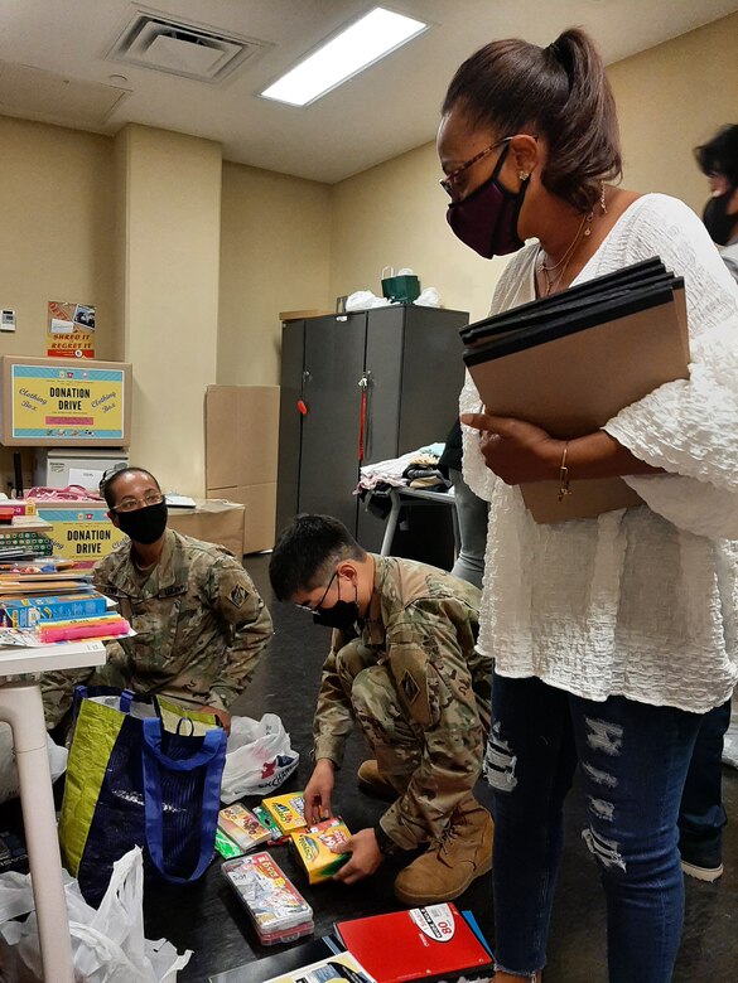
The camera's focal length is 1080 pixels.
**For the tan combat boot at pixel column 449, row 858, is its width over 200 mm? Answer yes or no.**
no

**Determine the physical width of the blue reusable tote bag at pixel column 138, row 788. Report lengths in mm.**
I'd estimate 389 mm.

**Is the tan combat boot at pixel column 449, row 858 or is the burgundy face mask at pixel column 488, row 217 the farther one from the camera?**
The tan combat boot.

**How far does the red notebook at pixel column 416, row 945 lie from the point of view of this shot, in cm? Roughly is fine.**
183 cm from the camera.

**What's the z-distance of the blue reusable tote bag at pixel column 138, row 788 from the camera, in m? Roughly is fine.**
Its depth is about 1.97 m.

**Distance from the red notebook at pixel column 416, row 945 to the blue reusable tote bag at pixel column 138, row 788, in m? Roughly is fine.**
I'd say 0.57 m.

